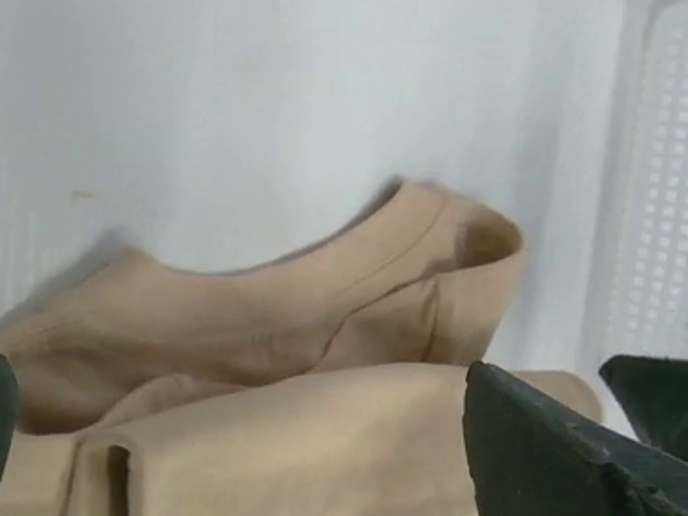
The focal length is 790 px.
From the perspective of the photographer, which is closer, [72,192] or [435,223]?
[72,192]

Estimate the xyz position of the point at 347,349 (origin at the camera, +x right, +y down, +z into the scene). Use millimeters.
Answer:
(0, 36, 315)

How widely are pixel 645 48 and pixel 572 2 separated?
135 millimetres

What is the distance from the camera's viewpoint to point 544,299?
0.507 metres

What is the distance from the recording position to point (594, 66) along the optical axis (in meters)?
0.500

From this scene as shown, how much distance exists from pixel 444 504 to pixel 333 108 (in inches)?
5.79

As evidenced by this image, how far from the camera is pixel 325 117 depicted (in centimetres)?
29.6

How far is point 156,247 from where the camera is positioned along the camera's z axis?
23.8 cm

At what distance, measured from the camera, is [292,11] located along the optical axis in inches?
10.62

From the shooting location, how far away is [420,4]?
0.333 m

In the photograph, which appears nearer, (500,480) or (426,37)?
(500,480)

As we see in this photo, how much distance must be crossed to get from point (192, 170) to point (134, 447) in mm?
93

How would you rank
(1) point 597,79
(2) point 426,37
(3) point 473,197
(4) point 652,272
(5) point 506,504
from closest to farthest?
(5) point 506,504 < (2) point 426,37 < (3) point 473,197 < (1) point 597,79 < (4) point 652,272

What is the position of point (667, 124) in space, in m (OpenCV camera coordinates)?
(0.213, -0.088, 0.559)

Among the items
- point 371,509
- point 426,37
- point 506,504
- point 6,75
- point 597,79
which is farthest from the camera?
point 597,79

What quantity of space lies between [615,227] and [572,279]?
75mm

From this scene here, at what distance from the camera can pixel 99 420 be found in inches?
8.39

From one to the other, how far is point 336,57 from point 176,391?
0.451 ft

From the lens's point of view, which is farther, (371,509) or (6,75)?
(371,509)

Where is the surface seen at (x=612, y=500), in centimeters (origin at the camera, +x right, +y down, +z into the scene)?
(3.0, 2.8, 9.4)

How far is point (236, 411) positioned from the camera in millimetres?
217

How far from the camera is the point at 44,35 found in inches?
7.66
